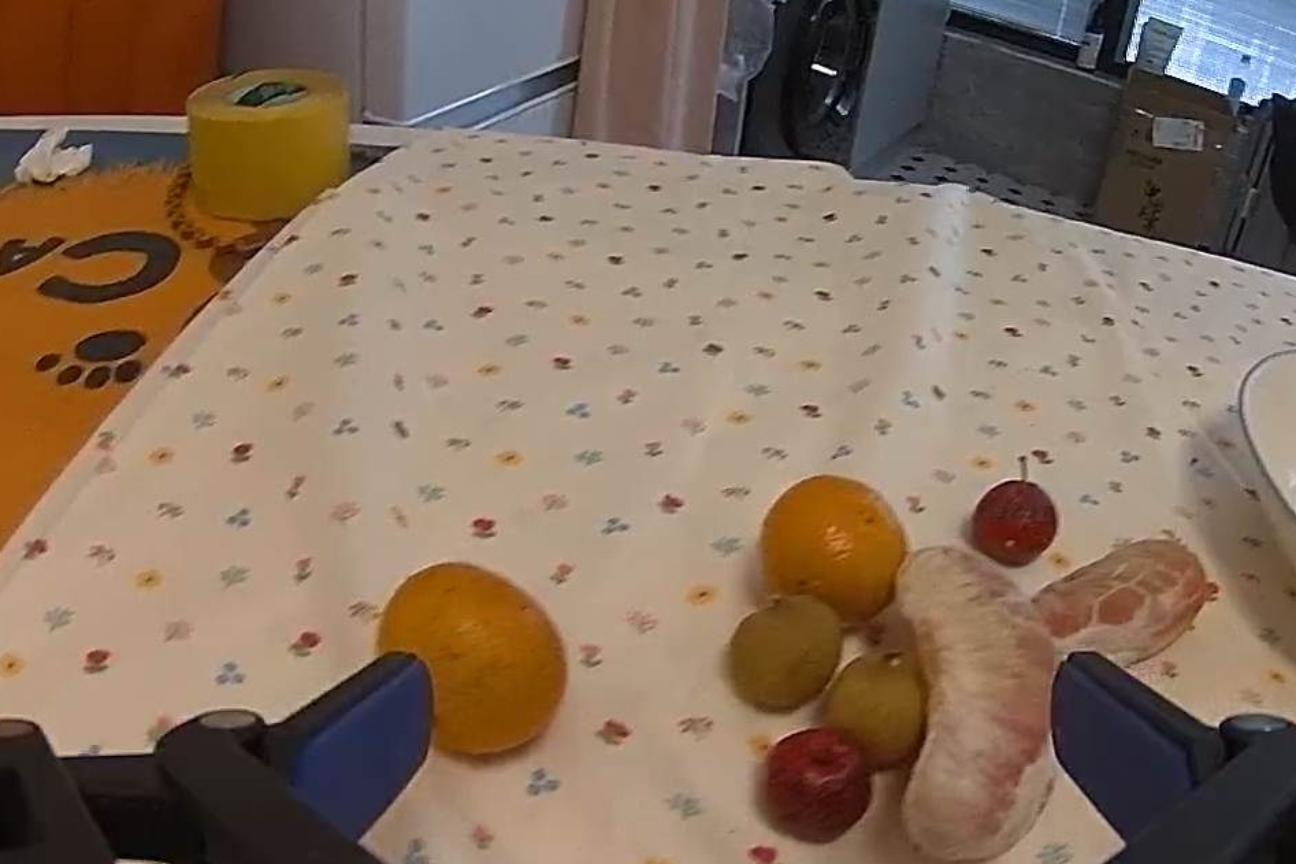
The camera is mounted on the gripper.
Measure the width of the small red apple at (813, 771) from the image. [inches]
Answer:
0.9 in or so.
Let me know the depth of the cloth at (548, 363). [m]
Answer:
Depth: 0.353 m.
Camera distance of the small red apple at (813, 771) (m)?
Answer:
About 0.211 m from the camera.
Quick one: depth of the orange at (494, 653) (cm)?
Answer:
About 20.4 cm.
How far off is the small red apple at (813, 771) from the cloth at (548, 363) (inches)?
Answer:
roughly 7.5 in
